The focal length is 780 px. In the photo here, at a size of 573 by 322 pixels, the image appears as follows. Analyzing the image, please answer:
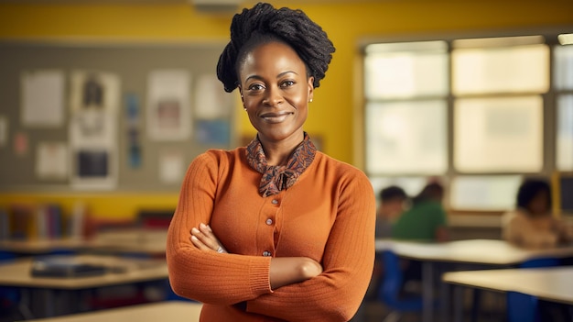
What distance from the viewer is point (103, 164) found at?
881 centimetres

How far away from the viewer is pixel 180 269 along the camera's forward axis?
172 cm

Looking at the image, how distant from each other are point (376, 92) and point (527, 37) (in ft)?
5.53

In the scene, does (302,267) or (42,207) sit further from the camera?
(42,207)

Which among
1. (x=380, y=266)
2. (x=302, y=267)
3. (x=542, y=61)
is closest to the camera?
(x=302, y=267)

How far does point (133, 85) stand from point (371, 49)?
2.69m

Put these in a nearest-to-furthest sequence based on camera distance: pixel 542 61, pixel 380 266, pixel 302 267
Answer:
pixel 302 267
pixel 380 266
pixel 542 61

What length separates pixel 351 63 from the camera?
8672 mm

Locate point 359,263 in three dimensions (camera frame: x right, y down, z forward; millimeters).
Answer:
(158, 223, 1708)

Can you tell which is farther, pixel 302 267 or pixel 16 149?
pixel 16 149

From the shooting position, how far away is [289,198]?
169 centimetres

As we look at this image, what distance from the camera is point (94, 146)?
348 inches

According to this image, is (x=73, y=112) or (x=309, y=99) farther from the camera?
(x=73, y=112)

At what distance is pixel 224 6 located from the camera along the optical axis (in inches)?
324

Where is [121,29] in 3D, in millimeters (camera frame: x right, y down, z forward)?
(-1875, -1485, 8898)

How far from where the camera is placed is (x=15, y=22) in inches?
354

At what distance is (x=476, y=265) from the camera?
265 inches

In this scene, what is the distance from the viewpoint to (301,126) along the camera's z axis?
1751 mm

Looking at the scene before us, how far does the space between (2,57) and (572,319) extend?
7.35 meters

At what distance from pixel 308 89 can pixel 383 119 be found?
704 cm

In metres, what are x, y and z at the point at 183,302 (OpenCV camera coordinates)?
(-0.45, 0.62, 3.44)

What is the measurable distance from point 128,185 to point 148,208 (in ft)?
1.16

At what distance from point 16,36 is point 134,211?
2.42m
